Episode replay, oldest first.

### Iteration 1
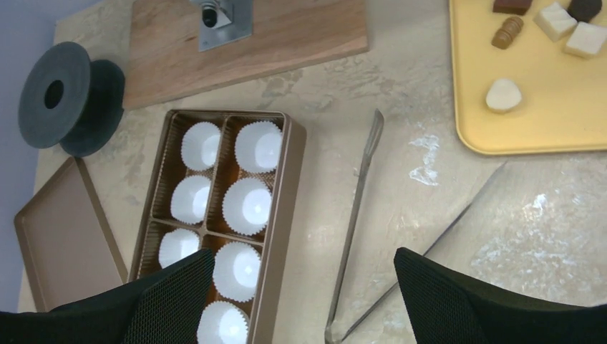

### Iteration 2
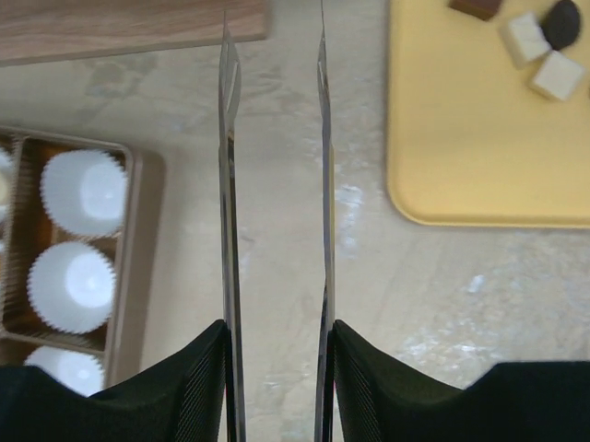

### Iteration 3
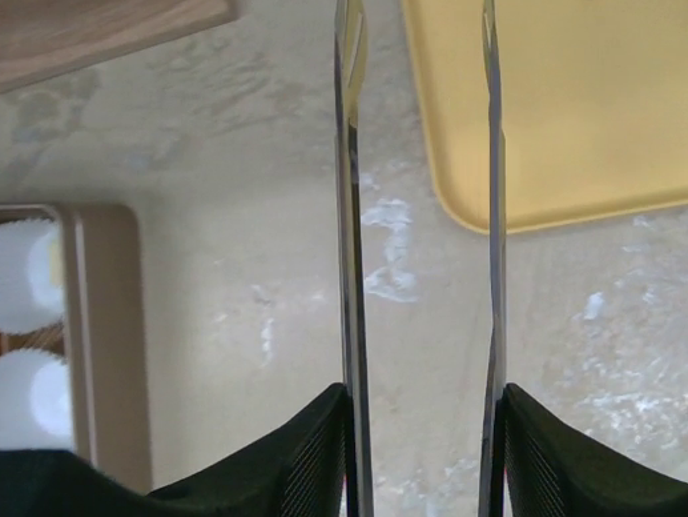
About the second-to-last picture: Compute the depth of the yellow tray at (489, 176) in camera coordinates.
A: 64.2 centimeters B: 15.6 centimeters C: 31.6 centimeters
C
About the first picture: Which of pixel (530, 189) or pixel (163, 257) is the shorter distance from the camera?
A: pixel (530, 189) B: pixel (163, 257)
A
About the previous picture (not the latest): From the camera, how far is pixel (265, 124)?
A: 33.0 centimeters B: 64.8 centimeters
A
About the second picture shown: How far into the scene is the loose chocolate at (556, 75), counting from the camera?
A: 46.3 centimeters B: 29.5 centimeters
B
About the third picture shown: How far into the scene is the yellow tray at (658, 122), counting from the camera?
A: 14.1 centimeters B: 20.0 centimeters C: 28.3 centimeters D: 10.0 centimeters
C
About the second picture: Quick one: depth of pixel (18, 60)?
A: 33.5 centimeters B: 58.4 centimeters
A
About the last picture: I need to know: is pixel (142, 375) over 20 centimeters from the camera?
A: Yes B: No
A
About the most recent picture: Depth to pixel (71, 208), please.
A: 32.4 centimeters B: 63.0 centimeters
A
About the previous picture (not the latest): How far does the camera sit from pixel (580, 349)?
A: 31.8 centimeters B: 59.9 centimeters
A
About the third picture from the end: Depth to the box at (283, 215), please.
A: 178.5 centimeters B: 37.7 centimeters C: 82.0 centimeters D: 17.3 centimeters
B
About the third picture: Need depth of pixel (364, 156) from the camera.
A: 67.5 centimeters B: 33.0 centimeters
B
